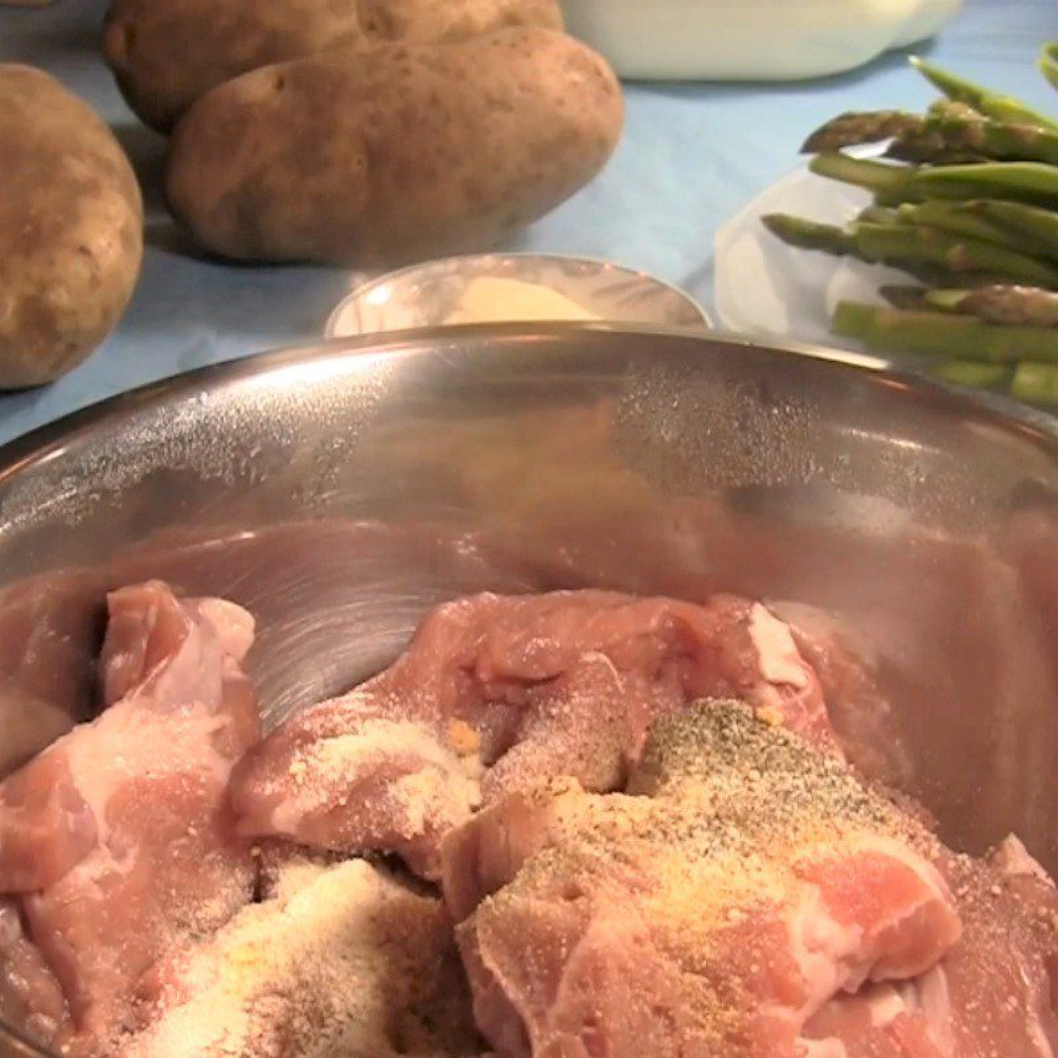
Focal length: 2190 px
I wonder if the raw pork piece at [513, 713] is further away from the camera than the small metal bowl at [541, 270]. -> No.
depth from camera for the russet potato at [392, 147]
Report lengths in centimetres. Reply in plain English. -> In this image, the depth of the russet potato at [392, 147] is roughly 56.5 centimetres.
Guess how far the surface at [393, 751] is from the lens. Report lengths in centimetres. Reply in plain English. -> Seen from the camera, the surface at [393, 751] lies at a depth of 42.8 centimetres.
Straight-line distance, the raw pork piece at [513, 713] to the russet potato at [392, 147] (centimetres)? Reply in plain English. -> distance from the raw pork piece at [513, 713] to the russet potato at [392, 147] is roughly 18.1 centimetres
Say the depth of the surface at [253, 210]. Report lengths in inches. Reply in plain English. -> The surface at [253, 210] appears at a camera distance of 22.6 inches.
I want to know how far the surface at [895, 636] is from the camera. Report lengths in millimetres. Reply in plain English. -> From where the picture was taken, the surface at [895, 636] is about 455 millimetres away.
